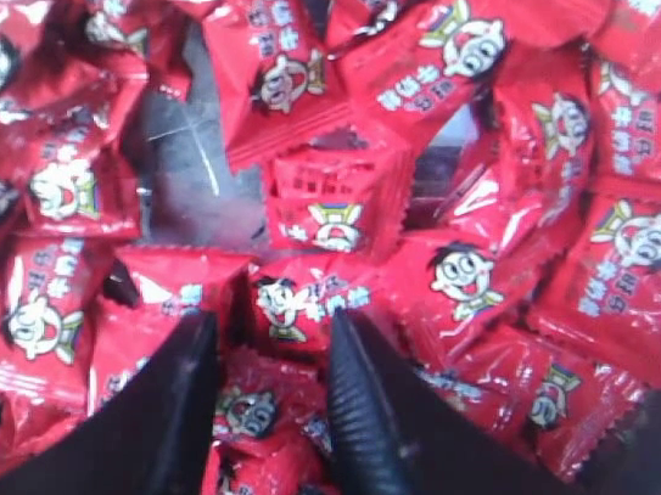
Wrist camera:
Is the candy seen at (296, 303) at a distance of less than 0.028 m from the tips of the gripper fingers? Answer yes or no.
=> Yes.
